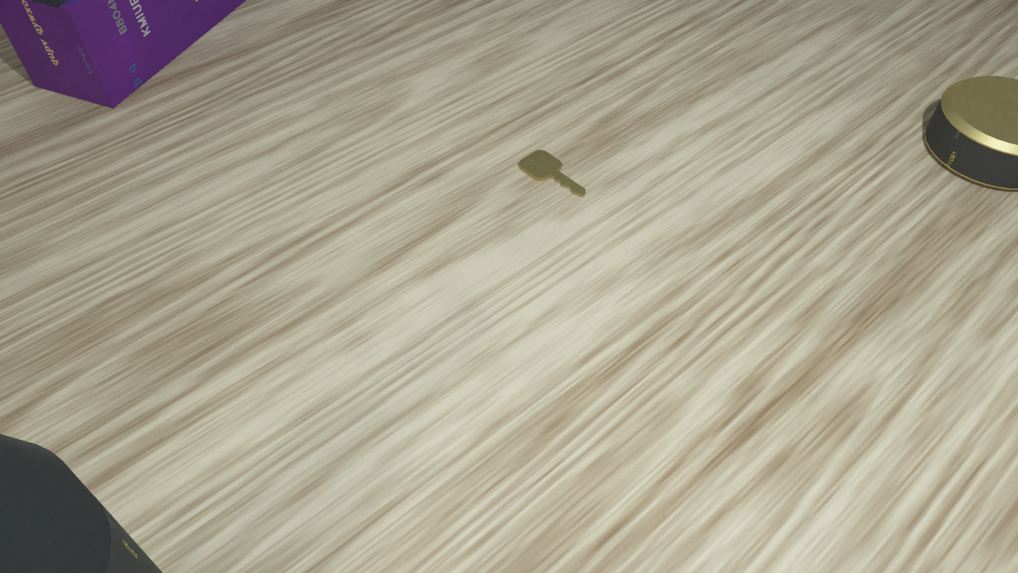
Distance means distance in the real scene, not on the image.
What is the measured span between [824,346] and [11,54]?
2.045ft

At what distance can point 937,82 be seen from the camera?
57.9 centimetres

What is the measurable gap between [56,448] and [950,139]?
1.803ft

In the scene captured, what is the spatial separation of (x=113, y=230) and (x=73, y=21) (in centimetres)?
14.6

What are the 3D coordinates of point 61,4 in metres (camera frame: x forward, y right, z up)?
(0.498, -0.289, 0.182)

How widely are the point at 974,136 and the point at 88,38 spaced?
1.900ft

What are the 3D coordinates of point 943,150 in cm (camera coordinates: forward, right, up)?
(50.7, 28.6, 8.9)

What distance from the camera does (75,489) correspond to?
21.0cm

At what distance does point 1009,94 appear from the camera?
20.04 inches

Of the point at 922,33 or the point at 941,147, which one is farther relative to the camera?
the point at 922,33

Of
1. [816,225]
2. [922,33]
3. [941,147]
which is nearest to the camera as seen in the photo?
[816,225]

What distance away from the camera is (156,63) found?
0.578m

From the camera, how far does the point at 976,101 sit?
1.654 ft

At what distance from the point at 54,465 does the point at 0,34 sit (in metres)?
0.556

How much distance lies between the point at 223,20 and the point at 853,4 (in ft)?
1.730

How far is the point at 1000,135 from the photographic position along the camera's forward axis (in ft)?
1.577

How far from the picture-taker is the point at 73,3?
0.498 m

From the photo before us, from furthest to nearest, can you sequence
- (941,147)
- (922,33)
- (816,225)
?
(922,33)
(941,147)
(816,225)

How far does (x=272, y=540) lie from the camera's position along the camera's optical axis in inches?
13.53

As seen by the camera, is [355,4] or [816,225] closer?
[816,225]

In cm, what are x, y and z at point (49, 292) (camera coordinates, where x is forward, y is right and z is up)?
(43.9, -26.2, -0.4)

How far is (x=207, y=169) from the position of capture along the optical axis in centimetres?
51.0

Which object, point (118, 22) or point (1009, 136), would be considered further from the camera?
point (118, 22)
